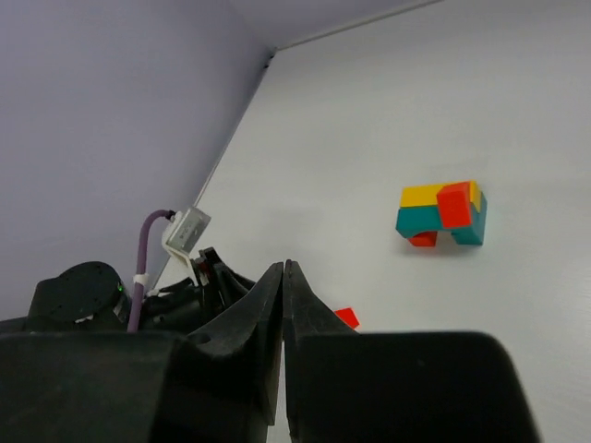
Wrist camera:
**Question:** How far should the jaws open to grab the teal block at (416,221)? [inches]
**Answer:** It measures about 1.0 inches.

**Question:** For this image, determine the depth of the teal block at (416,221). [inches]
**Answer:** Somewhere near 14.5 inches.

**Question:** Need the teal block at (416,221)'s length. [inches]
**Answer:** About 1.7 inches, I think.

